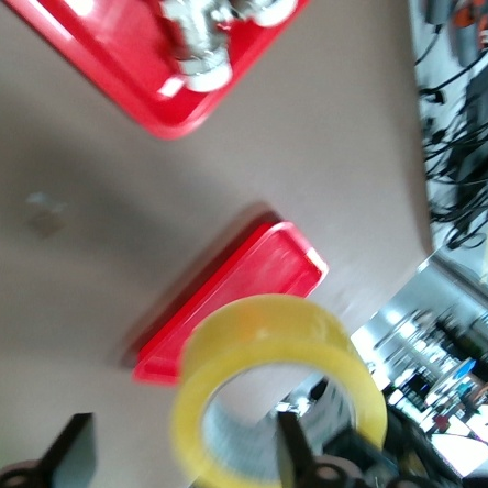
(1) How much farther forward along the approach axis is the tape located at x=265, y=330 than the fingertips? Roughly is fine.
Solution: 65 mm.
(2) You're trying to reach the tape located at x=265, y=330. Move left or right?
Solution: Right.
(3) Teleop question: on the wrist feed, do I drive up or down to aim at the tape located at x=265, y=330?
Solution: Up.
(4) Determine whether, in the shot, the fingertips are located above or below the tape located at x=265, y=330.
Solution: Below.
